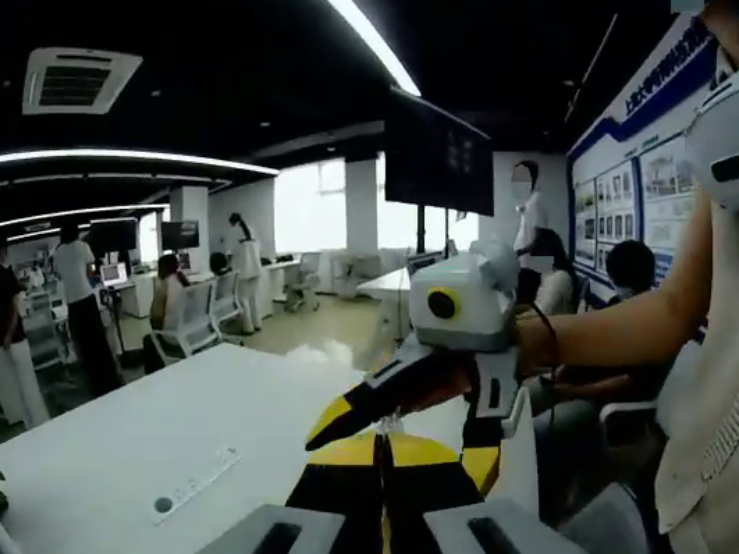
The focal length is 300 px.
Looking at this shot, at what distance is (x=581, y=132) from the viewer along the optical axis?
2842 mm

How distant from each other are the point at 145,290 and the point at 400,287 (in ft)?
15.635

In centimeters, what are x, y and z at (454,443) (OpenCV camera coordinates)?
(17.5, 34.5, 52.6)

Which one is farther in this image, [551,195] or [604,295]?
[551,195]

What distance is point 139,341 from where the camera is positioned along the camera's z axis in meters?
3.169

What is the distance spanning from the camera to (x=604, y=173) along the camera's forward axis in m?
2.273

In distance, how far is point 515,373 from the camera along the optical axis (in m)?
0.178

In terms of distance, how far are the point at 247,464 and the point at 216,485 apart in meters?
0.086

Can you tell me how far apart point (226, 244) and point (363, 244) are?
3.440 meters

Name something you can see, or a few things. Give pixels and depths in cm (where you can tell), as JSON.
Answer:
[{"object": "yellow block", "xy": [411, 451], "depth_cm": 8.3}, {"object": "tabletop", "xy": [139, 448]}]

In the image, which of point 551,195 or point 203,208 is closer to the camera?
point 551,195

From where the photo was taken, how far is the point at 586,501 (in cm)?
76.8

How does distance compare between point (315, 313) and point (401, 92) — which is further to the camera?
point (315, 313)

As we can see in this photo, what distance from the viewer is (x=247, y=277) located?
3.483 meters

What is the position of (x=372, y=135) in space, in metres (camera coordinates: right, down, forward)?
(0.028, -2.327, 4.468)

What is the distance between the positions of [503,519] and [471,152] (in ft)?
3.712

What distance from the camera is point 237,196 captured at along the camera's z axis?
20.351ft

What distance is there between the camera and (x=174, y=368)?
2.912 ft
